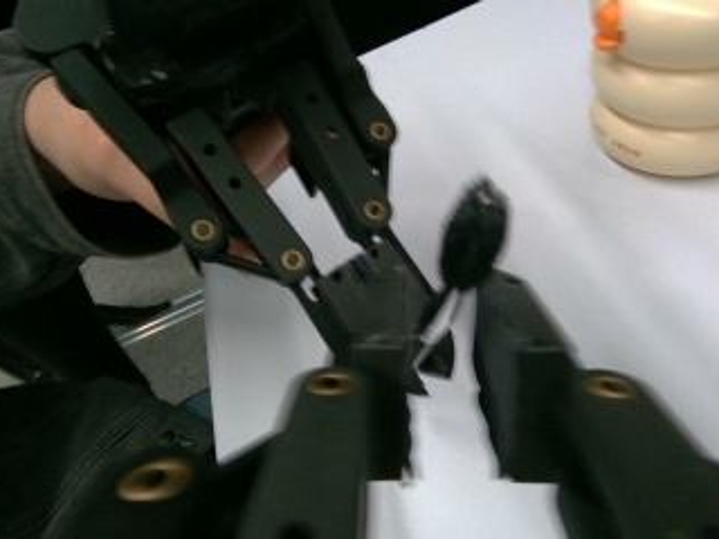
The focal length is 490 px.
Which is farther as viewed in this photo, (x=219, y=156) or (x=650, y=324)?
(x=650, y=324)

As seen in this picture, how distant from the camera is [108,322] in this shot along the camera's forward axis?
1.223 metres

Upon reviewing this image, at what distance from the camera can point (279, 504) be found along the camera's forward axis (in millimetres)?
53

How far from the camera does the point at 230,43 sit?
5.21 inches

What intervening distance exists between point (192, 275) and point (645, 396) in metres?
1.308

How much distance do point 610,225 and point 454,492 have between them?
161 mm

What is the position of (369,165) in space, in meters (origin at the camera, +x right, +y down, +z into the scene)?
(0.003, -0.032, 0.148)

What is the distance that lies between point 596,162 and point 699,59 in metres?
0.089

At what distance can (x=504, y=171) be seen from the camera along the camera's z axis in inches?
12.22

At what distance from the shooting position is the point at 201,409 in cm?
37.4

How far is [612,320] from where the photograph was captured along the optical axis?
0.733 ft

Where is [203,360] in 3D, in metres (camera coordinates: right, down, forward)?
(-0.341, 0.200, 1.098)

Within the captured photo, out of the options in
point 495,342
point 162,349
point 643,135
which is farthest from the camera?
point 162,349

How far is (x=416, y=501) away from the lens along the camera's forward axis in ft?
0.675

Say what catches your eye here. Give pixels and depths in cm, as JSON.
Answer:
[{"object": "cream holder", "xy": [704, 102], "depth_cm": 21.6}]

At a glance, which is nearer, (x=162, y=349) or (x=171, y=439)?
(x=171, y=439)

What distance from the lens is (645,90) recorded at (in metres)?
0.227

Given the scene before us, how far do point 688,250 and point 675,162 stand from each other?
5.0 centimetres
